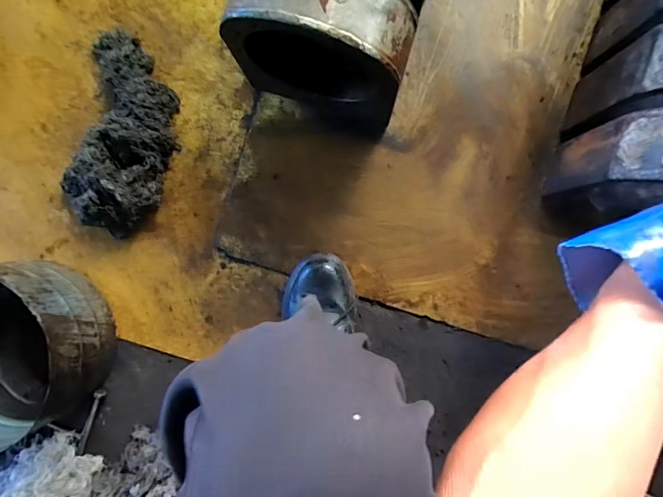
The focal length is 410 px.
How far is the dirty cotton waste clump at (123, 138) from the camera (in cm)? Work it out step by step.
Opposite edges: (133, 35), (89, 226)
Actual size ≈ 30.5 cm
Size in pixels = √((133 − 89)² + (226 − 35)²) = 196 px
Depth = focal length × actual size ÷ size in pixels = 410 × 30.5 ÷ 196 = 63.8 cm
